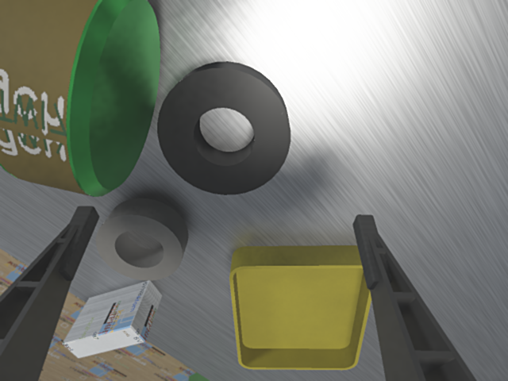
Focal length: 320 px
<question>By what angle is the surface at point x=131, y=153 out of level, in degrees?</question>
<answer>90</answer>
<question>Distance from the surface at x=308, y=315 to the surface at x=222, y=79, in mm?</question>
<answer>199</answer>
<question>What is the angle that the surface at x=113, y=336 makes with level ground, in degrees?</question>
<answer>1</answer>
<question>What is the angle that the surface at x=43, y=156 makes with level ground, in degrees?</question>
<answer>15</answer>
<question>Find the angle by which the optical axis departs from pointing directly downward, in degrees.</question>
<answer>31</answer>
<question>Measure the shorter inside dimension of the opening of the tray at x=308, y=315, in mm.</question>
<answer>93</answer>
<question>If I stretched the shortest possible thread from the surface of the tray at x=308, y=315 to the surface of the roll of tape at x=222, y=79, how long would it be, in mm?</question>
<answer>55</answer>
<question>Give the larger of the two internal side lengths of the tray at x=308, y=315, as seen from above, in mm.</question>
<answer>114</answer>
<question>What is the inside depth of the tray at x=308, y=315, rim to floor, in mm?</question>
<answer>17</answer>
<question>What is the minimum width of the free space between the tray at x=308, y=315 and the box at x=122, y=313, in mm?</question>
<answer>59</answer>
